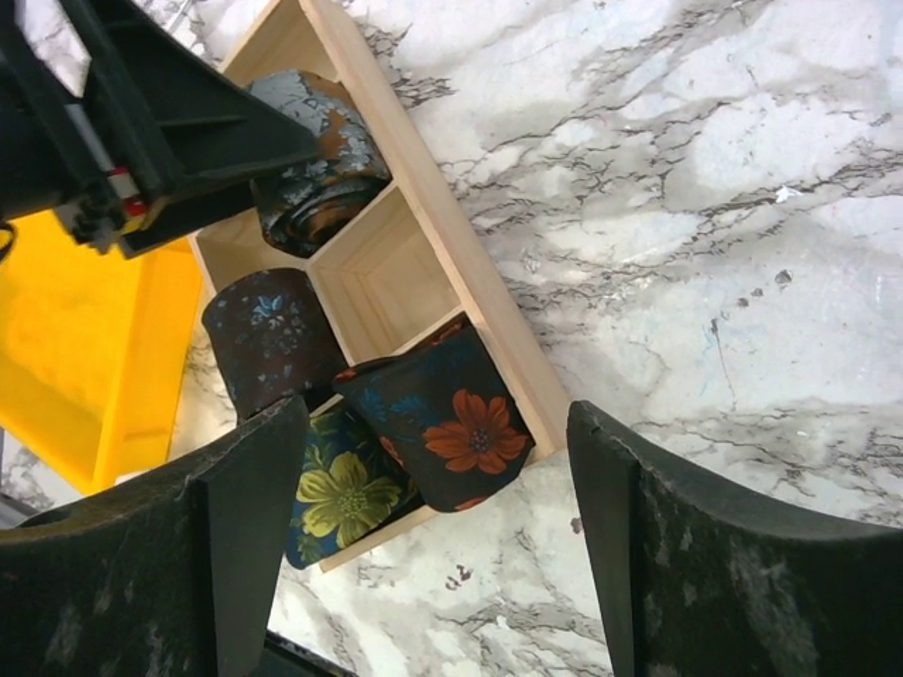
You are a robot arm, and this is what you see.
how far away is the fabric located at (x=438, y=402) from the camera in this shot Maybe 9.0 in.
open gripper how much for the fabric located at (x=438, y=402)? I'd say 2.3 in.
